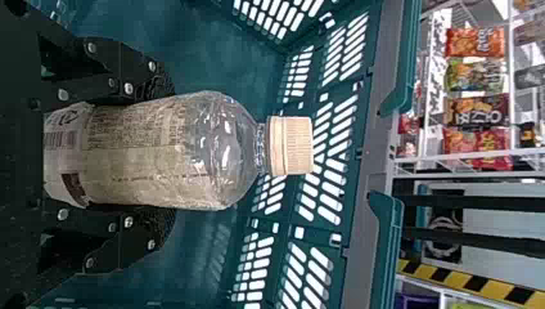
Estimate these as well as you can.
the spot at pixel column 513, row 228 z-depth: 155.5 cm.
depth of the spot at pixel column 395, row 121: 26.2 cm.
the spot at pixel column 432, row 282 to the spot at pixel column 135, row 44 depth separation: 134.7 cm.
